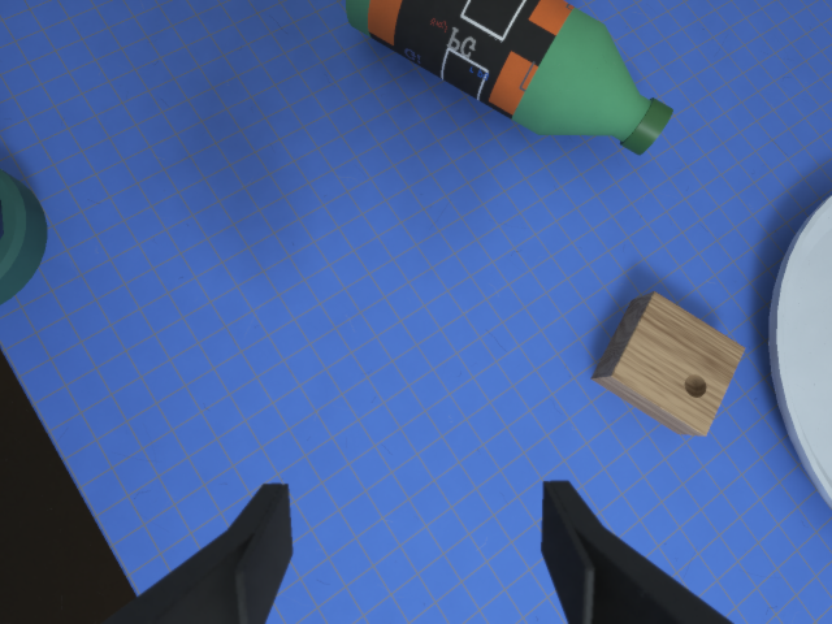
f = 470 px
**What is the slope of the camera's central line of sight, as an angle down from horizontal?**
77 degrees

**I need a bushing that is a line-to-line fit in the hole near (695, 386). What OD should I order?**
1.3 cm

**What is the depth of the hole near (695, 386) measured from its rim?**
0.9 cm

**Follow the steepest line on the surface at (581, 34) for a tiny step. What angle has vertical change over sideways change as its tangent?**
0 degrees

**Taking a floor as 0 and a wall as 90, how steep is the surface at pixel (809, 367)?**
0 degrees

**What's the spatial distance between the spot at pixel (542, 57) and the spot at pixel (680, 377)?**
19.1 cm

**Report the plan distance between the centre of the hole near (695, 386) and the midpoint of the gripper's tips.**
17.2 cm

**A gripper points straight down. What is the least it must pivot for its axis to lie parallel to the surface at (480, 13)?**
59 degrees

